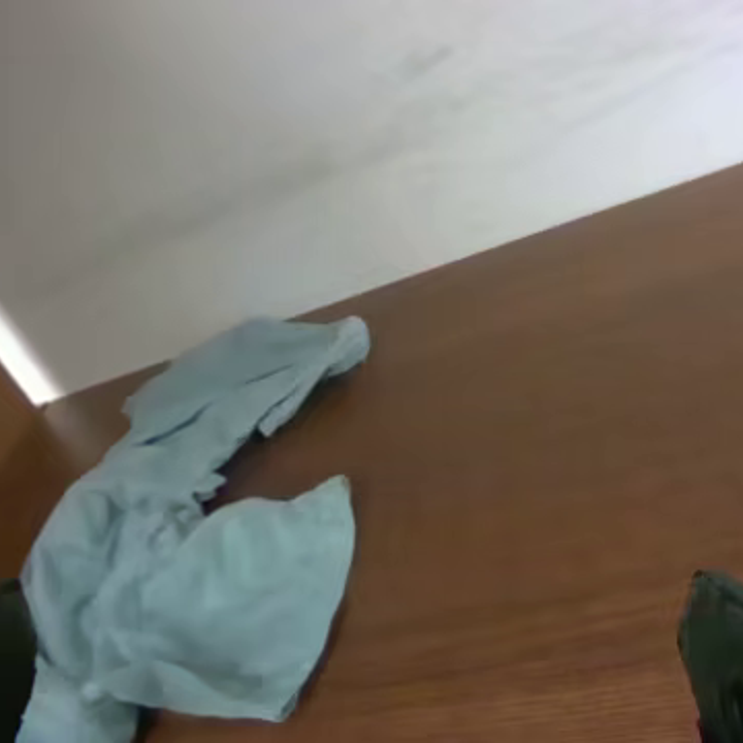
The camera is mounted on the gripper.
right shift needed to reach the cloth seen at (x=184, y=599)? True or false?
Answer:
False.
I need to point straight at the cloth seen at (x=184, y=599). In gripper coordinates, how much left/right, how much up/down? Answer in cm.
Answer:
left 9.5; down 19.2
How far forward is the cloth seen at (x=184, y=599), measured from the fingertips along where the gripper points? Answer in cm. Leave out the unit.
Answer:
19.5
